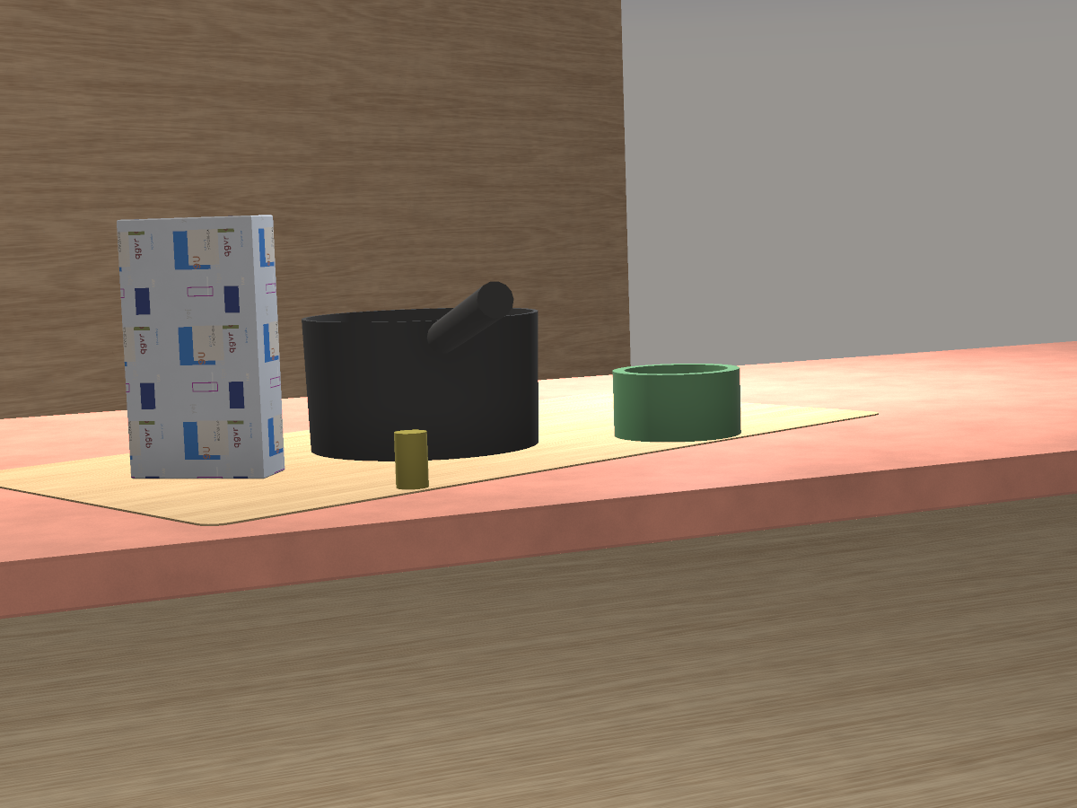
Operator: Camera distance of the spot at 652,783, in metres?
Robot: That's 2.85 meters.
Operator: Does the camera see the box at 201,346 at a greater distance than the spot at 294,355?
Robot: no
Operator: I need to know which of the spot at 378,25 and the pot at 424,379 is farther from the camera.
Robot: The spot at 378,25 is further away.
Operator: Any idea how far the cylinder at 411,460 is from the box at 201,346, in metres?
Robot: It comes to 0.17 meters.
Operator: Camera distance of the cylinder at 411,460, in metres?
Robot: 1.07 meters.
